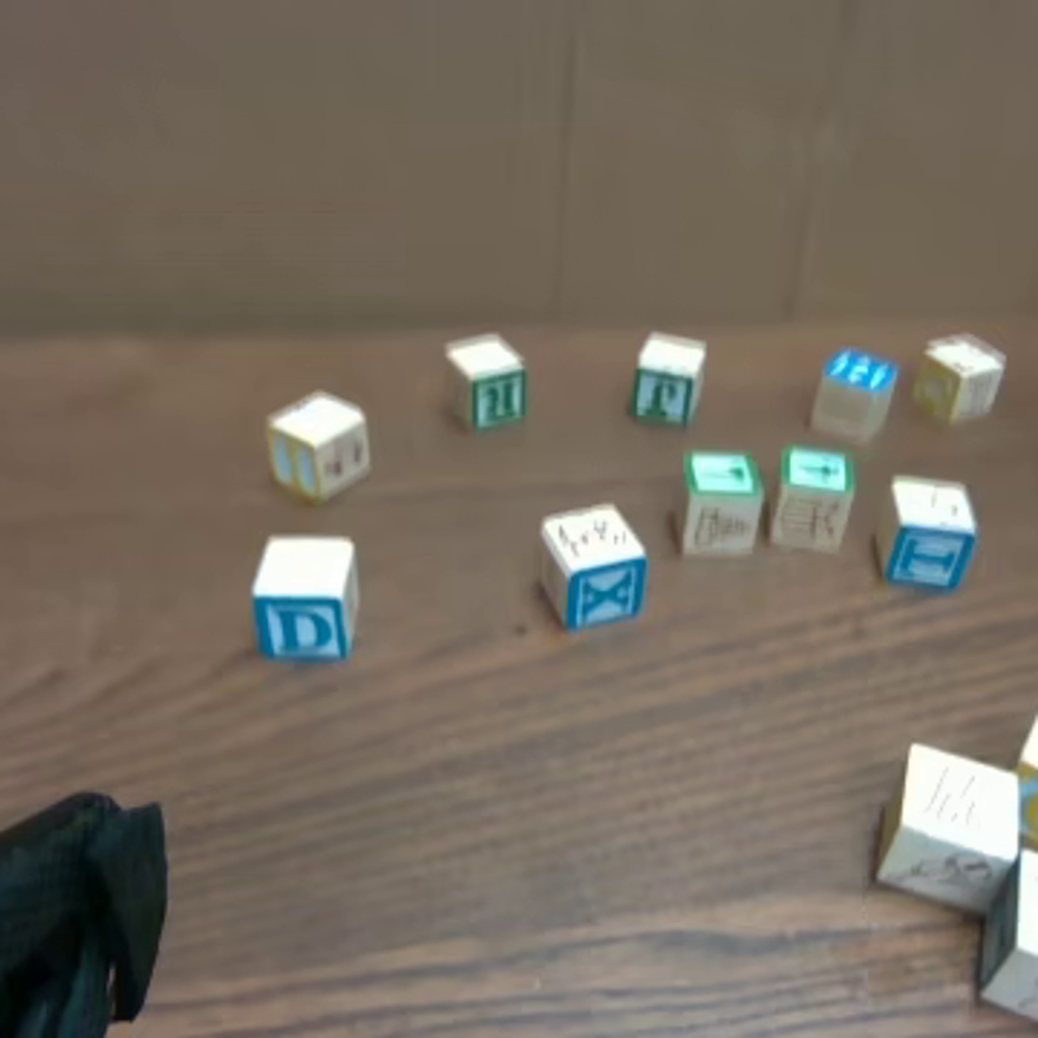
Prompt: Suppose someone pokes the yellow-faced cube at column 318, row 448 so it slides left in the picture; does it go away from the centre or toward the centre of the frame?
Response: away from the centre

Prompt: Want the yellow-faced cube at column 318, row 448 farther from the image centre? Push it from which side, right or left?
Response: right

